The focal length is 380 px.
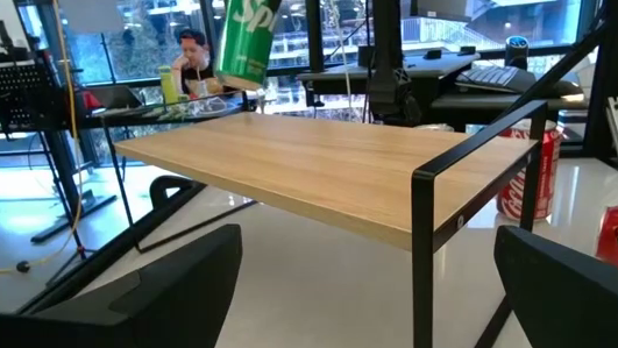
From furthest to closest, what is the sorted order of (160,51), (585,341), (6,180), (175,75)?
(6,180) → (160,51) → (175,75) → (585,341)

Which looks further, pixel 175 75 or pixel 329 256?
pixel 175 75

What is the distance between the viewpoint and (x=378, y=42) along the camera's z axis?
2.235 feet

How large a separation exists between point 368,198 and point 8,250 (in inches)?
115.20

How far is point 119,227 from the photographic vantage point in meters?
2.502

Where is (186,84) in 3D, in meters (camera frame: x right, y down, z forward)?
(-0.737, -0.541, 2.309)

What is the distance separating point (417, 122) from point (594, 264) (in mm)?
678

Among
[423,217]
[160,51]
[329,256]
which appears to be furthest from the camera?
[160,51]

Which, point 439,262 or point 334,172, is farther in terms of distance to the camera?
point 439,262

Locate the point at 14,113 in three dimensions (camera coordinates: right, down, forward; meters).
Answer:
(-1.650, -0.339, 2.157)

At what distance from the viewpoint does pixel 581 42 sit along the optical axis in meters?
0.621

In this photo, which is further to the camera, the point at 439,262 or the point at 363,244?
the point at 363,244

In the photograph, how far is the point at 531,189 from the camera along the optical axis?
320mm

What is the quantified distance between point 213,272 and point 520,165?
269 millimetres

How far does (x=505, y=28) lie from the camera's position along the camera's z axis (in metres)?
2.768

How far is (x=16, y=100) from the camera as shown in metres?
2.121

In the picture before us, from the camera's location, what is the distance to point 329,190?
25.4 centimetres

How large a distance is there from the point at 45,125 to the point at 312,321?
7.649ft

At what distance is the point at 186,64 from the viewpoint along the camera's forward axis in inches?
91.26

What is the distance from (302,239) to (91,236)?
2.371m

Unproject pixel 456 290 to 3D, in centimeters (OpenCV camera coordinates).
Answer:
(14.8, 11.7, 36.9)

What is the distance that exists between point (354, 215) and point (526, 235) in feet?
0.402

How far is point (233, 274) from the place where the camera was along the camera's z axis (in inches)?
4.01
